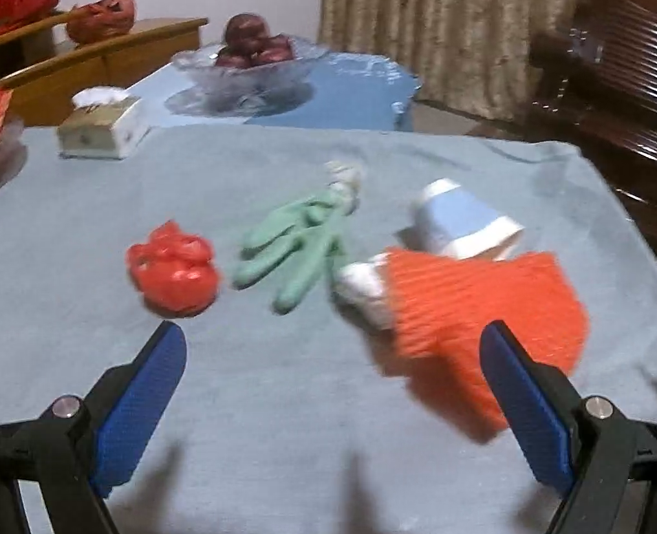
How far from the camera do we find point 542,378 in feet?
0.274

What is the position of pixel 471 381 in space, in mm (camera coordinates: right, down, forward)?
(77, 63, 200)

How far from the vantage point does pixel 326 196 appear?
35.0cm

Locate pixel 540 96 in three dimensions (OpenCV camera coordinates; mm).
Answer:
(735, -572, 1139)

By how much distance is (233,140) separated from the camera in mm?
481

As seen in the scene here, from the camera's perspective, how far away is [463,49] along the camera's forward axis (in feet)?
6.148

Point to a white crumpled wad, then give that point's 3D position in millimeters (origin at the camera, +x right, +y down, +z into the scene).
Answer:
(344,176), at (15, -84, 365)

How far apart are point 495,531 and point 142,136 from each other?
0.590m

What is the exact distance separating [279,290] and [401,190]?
191 mm

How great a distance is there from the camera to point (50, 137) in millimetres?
533

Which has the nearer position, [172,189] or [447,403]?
[447,403]

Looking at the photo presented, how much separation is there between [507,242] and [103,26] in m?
1.343

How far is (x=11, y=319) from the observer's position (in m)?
0.258

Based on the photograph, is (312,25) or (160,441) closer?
(160,441)

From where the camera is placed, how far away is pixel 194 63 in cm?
54.8

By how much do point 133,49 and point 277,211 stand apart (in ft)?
3.759

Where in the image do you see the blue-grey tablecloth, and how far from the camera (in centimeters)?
(8,348), 23.6 centimeters

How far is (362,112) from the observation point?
61.0 centimetres

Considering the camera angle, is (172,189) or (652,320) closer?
(652,320)
